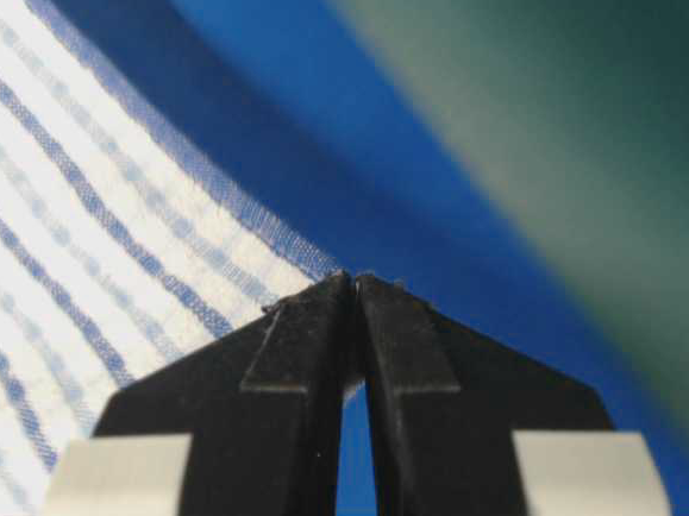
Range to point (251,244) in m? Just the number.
0.26
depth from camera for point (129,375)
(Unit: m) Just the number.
0.24
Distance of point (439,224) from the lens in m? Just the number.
0.27
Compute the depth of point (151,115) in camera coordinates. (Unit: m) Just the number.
0.27
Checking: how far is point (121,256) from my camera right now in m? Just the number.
0.26
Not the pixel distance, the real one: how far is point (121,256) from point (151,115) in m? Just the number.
0.05
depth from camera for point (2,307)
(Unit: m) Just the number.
0.25
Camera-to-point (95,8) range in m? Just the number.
0.28
